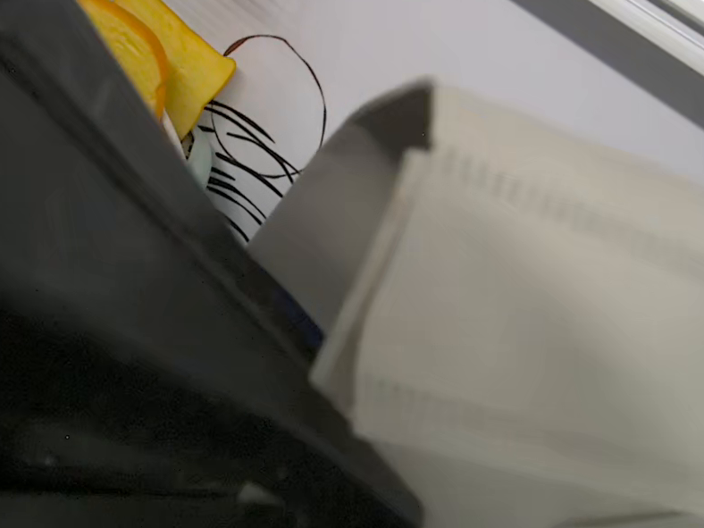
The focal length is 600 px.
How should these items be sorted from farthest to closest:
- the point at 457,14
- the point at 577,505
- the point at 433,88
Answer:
1. the point at 457,14
2. the point at 577,505
3. the point at 433,88

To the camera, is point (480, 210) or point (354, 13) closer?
point (480, 210)

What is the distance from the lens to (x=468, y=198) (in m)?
0.065

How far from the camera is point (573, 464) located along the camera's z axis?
7.8 cm

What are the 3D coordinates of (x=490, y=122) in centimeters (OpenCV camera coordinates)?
(1.3, -1.3, 6.5)

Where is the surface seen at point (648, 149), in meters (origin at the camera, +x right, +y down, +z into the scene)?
(0.186, -0.069, 0.436)

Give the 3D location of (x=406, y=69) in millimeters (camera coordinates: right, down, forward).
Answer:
(36, -138, 478)

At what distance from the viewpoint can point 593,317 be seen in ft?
0.238

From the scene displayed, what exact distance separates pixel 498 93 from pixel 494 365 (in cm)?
41.5

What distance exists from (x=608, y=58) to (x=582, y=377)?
15.65 inches

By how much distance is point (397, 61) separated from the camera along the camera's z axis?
479 mm

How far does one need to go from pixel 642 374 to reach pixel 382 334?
1.27 inches

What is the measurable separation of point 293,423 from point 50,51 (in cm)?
3.9

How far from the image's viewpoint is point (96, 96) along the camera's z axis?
0.054m

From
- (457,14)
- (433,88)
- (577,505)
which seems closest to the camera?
(433,88)

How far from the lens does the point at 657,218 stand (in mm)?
73

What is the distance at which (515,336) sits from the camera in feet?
0.232

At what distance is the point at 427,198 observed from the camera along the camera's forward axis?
2.49 inches

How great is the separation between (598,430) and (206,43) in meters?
0.491

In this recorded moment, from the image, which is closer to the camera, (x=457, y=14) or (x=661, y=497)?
(x=661, y=497)

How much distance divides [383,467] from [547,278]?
0.092ft

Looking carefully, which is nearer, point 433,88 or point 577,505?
point 433,88

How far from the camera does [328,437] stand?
0.207ft
